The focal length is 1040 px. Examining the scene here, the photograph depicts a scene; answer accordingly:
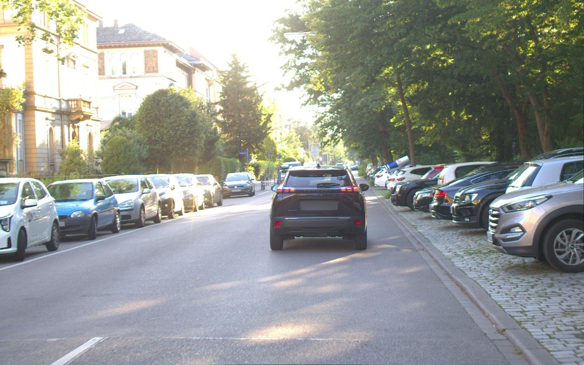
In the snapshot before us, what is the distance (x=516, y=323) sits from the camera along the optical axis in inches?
395

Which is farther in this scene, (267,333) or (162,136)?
(162,136)

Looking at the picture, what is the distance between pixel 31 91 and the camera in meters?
58.1

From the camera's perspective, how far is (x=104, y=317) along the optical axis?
11.0m

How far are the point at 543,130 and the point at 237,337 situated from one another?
38.5 metres

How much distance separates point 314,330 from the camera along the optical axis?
9962 mm

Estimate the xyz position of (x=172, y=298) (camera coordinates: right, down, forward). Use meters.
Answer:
(-1.41, 1.43, 12.53)

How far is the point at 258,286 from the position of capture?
540 inches

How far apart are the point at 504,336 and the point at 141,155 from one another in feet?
163

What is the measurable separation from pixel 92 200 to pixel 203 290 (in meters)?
11.8

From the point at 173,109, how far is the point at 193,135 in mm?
1994

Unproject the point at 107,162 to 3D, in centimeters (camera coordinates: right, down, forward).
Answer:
(-1074, -95, 6120)

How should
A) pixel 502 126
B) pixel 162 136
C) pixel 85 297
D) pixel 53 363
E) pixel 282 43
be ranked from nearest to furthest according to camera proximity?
1. pixel 53 363
2. pixel 85 297
3. pixel 502 126
4. pixel 162 136
5. pixel 282 43

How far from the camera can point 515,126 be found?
46495 mm

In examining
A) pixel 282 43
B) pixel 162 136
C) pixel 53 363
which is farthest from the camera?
pixel 282 43

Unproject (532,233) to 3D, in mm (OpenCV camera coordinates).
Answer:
(3141, 702, 13526)

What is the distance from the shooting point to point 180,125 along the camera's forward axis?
206 feet

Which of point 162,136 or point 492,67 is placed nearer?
point 492,67

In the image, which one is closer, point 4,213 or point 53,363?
point 53,363

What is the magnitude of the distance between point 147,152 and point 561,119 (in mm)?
26129

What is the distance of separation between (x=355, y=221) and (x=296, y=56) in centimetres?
6271

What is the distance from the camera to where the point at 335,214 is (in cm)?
1800

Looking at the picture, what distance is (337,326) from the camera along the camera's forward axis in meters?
10.4
